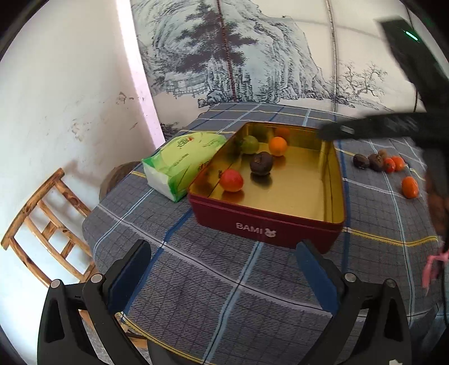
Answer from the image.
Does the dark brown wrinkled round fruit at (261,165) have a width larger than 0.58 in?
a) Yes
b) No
a
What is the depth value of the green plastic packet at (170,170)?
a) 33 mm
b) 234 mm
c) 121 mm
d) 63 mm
b
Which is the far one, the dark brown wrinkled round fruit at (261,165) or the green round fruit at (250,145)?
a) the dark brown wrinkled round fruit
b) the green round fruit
b
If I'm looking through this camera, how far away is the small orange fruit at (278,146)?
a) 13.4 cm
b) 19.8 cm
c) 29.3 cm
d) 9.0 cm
c
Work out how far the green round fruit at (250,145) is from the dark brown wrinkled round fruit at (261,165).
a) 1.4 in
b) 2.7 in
b
